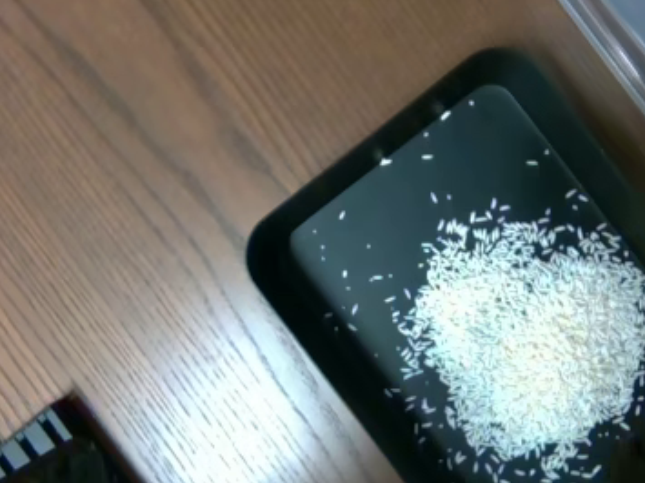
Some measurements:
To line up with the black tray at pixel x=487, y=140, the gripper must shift right.
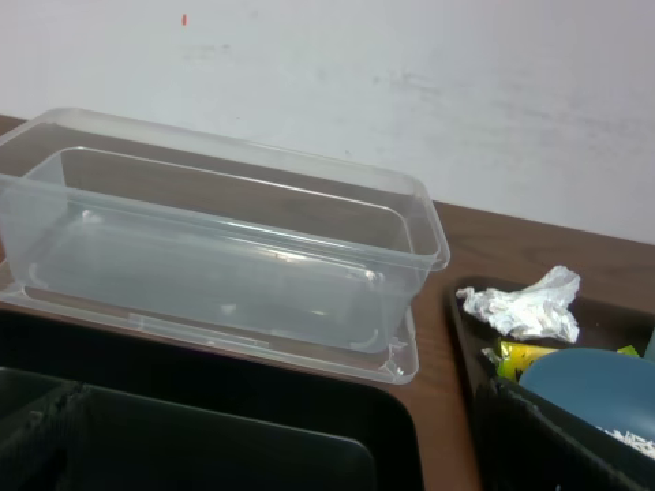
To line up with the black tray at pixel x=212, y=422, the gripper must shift left.
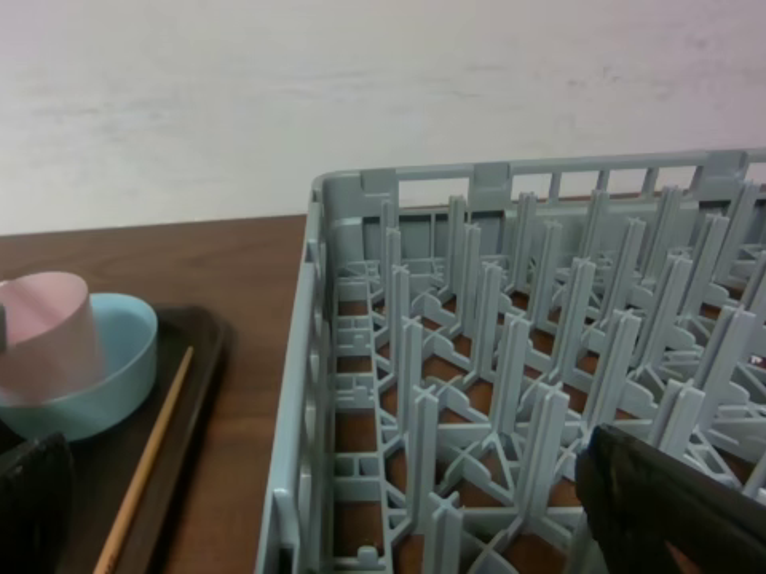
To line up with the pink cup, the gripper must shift left.
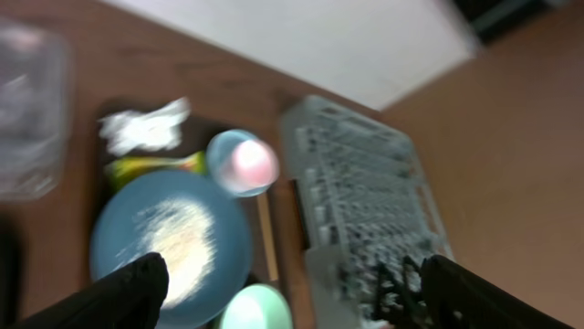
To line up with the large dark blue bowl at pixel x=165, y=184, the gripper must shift left.
